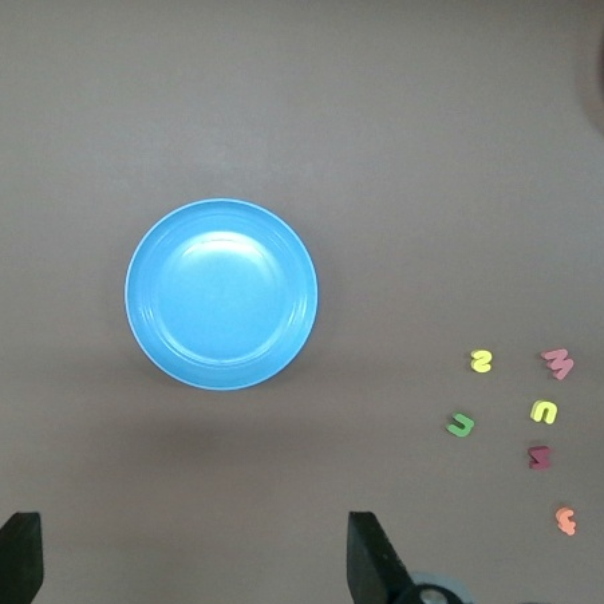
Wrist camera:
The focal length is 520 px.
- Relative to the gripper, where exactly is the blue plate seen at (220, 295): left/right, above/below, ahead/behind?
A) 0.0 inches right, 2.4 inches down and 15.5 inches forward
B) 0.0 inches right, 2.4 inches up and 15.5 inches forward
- B
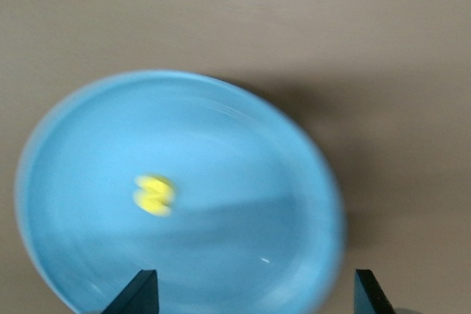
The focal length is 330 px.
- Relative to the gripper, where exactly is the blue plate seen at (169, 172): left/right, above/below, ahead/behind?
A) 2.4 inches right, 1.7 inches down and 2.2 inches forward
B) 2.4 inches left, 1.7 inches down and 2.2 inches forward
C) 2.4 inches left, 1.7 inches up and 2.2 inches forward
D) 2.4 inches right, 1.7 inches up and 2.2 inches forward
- C
